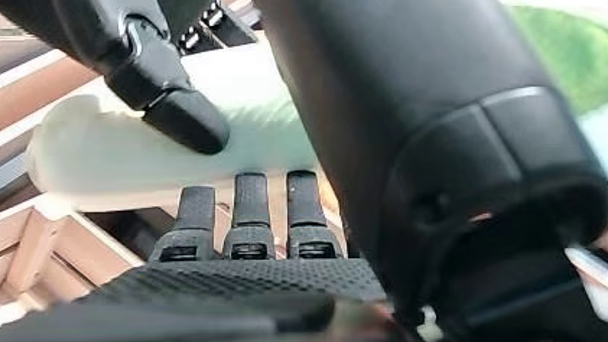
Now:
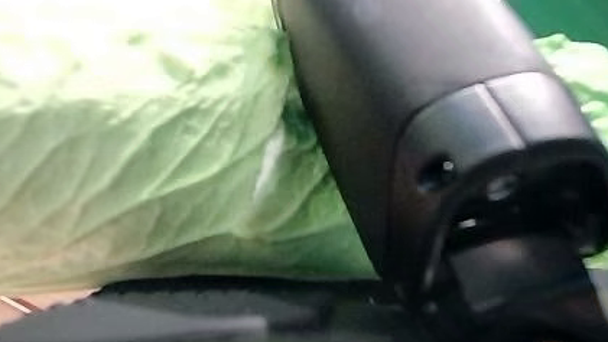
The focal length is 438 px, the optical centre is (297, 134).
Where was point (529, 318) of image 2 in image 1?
on the gripper
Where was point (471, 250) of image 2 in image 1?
on the gripper
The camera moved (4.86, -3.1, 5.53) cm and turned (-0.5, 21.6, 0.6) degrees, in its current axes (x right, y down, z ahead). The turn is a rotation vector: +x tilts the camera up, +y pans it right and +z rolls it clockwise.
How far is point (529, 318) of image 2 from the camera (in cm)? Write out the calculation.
Match in image 1: it moves with the camera, so can't triangulate
Depth by eye ≈ 5.6 cm
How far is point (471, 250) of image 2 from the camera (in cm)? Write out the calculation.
Match in image 1: it moves with the camera, so can't triangulate
Depth by eye ≈ 6.0 cm
